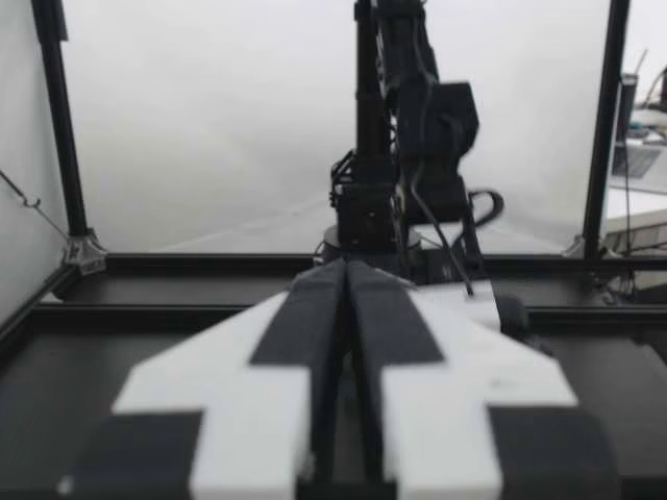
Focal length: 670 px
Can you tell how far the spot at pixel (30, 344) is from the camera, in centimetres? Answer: ~74.7 centimetres
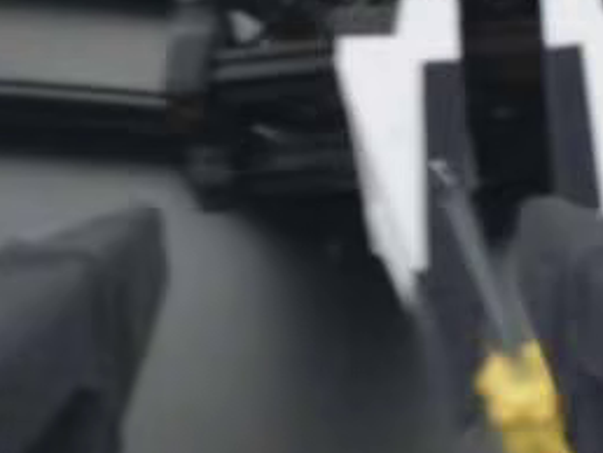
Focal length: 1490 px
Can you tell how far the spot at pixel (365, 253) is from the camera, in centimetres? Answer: ~61.5 centimetres
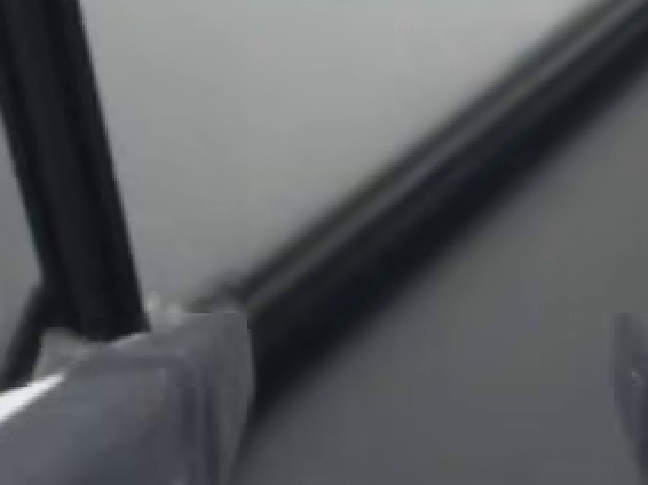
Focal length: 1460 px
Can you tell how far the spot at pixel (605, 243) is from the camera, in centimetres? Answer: ~50.7 centimetres
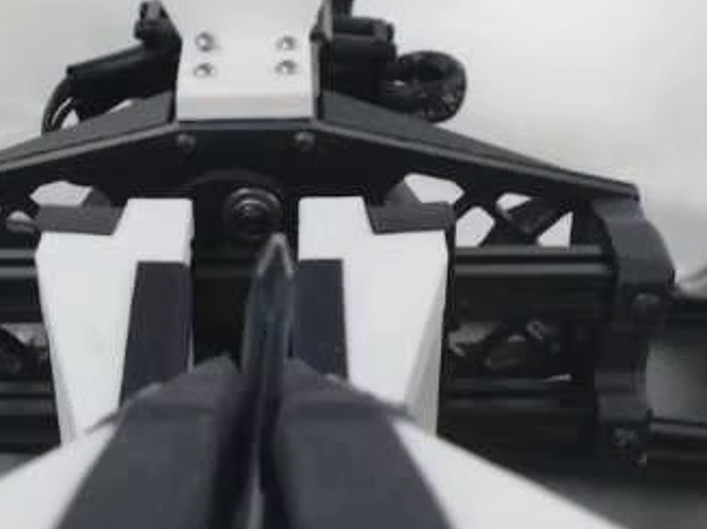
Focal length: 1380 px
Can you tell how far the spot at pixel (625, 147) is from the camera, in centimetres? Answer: ~81.7 centimetres
